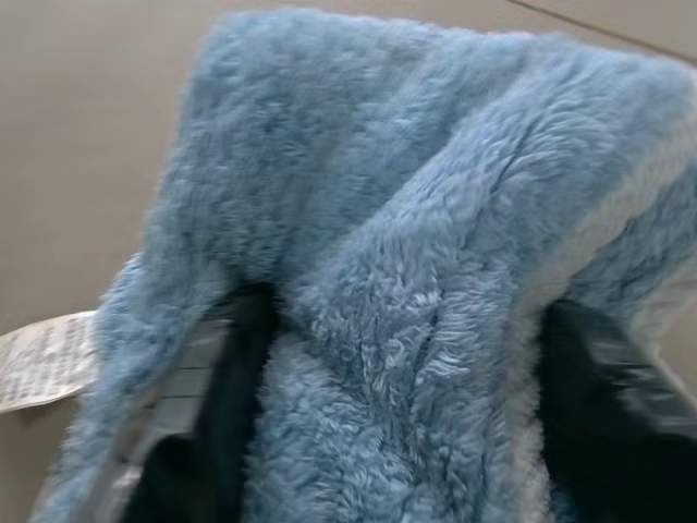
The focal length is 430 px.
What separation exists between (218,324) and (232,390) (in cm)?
1.3

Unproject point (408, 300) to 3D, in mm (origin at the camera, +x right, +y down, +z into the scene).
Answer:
(11, 6, 72)

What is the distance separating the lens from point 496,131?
78mm

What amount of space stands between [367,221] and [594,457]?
2.16 inches

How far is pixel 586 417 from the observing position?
0.070m

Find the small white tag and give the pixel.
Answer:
(50, 360)

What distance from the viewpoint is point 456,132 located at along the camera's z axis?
8.4 cm

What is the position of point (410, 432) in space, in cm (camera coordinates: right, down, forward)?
(1.1, 2.8, 7.0)

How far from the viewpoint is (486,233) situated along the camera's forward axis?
7.3 cm

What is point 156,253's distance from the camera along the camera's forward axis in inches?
3.55

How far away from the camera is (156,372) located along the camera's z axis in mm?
81

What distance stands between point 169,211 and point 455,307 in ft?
0.198

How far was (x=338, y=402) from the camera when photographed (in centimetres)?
7.5

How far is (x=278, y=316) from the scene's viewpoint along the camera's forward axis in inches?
3.58

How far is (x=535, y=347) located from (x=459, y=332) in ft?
0.066
